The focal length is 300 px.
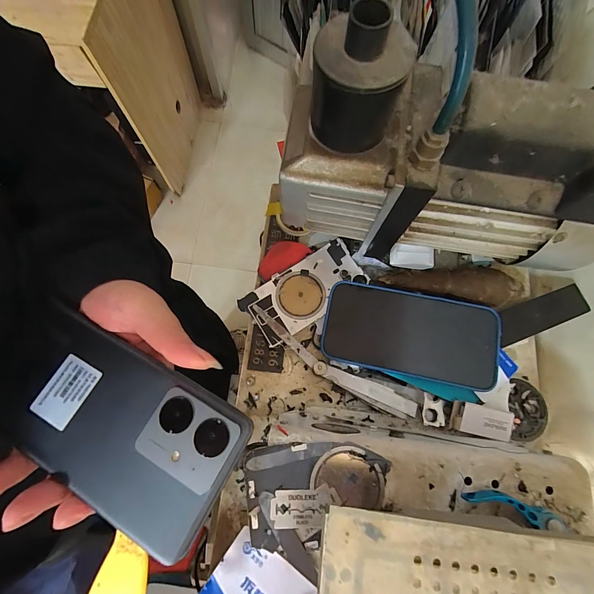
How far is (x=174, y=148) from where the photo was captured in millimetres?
1349

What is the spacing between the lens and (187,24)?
1.029 meters

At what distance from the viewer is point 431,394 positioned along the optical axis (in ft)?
0.983

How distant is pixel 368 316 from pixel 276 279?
10.5 cm

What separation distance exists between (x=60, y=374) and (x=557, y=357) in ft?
1.612

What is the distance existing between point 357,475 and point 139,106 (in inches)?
45.49

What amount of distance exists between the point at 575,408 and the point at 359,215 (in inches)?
12.95

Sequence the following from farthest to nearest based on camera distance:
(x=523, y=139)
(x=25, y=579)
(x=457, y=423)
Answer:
1. (x=25, y=579)
2. (x=457, y=423)
3. (x=523, y=139)

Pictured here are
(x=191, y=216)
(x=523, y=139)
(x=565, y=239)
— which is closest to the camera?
(x=523, y=139)

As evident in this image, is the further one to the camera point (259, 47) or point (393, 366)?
point (259, 47)

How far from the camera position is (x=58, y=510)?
154mm

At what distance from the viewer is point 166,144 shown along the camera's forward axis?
1313 mm

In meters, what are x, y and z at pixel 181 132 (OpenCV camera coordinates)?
(-0.502, -0.719, 1.320)

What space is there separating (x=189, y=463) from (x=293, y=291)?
0.198 meters

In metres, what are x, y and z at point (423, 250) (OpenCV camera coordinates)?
(0.136, -0.050, 0.325)

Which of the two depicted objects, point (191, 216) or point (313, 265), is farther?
point (191, 216)

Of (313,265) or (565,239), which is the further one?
(313,265)

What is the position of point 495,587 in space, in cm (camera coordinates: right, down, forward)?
(10.4, 15.2, 15.9)

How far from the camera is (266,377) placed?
30.9 centimetres

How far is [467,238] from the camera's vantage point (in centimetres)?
25.6

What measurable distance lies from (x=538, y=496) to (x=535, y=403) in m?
0.116

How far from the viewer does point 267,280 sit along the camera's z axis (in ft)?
1.086

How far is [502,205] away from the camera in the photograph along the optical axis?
22.2cm
